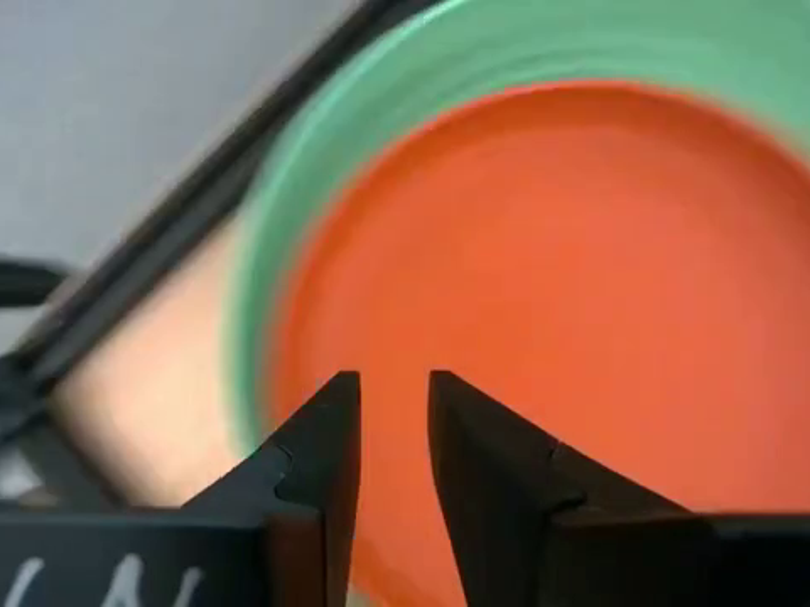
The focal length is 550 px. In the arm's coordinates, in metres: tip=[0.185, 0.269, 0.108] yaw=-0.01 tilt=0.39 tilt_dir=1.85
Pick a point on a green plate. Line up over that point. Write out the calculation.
Green plate: pixel (775, 58)
Going straight down, the gripper lands at: (404, 367)
Error right in the image ≈ 0.116 m
Error up in the image ≈ 0.099 m
Image right, in the arm's axes = (cos(yaw), sin(yaw)) = (cos(-0.01), sin(-0.01)) = (1.000, -0.010)
Image up, in the arm's axes = (-sin(yaw), cos(yaw)) = (0.010, 1.000)
Move = error right × image right + error up × image up = 0.116 × (1.000, -0.010) + 0.099 × (0.010, 1.000) = (0.117, 0.098) m
Target = tip + move = (0.185, 0.269) + (0.117, 0.098) = (0.302, 0.367) m
Distance to move = √(0.117² + 0.098²) = 0.153 m
Lined up before moving (within 0.02 m)? 0.153 ≥ 0.02, so no
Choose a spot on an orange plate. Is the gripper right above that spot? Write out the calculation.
Orange plate: pixel (588, 252)
Going straight down, the gripper lands at: (404, 367)
Error right in the image ≈ 0.062 m
Error up in the image ≈ 0.041 m
Image right, in the arm's axes = (cos(yaw), sin(yaw)) = (cos(-0.01), sin(-0.01)) = (1.000, -0.010)
Image up, in the arm's axes = (-sin(yaw), cos(yaw)) = (0.010, 1.000)
Move = error right × image right + error up × image up = 0.062 × (1.000, -0.010) + 0.041 × (0.010, 1.000) = (0.062, 0.040) m
Target = tip + move = (0.185, 0.269) + (0.062, 0.040) = (0.247, 0.309) m
Distance to move = √(0.062² + 0.040²) = 0.074 m
Lined up (within 0.02 m)? 0.074 ≥ 0.02, so no
